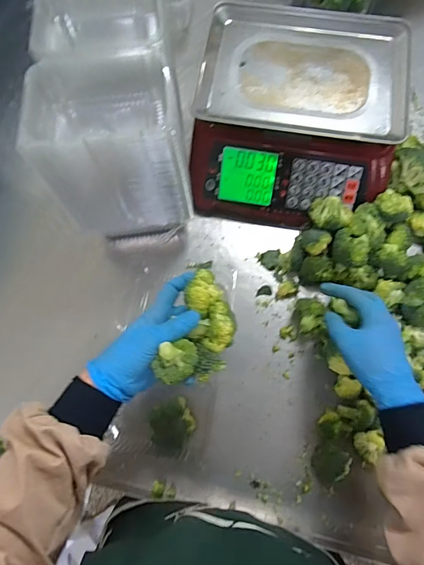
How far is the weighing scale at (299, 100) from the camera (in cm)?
66.4
